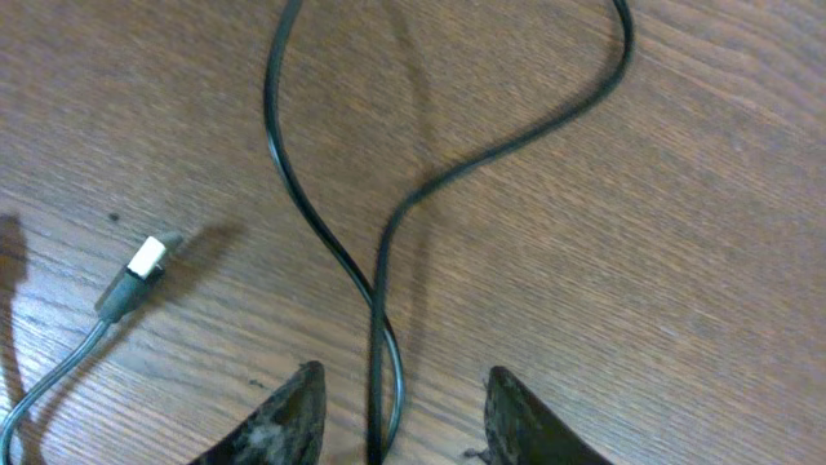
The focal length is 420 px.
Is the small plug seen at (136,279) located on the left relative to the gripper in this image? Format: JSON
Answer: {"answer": true}
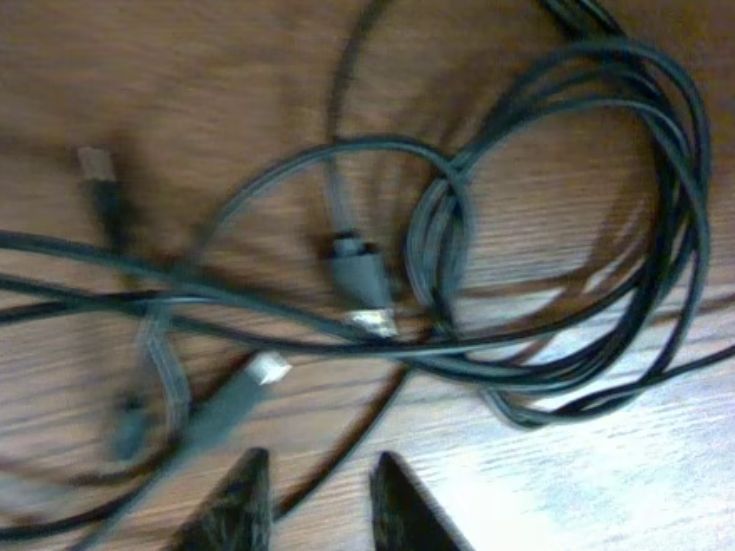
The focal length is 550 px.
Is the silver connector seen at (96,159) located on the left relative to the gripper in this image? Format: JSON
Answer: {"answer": true}
